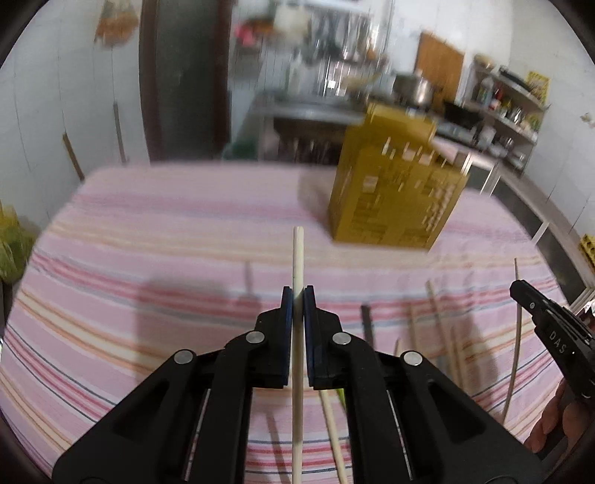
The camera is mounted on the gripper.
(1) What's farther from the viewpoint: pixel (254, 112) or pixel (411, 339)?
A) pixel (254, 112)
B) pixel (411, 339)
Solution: A
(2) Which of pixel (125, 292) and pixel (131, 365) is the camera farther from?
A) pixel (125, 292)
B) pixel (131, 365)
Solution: A
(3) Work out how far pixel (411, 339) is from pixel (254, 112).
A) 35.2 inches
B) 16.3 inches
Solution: A
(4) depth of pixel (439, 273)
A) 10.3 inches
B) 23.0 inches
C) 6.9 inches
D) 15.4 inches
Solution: A
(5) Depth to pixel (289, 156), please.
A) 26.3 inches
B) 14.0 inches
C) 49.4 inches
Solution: C
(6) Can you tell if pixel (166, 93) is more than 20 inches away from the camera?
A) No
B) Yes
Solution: B
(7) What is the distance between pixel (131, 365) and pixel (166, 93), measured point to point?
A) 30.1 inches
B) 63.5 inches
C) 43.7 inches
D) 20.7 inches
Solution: B
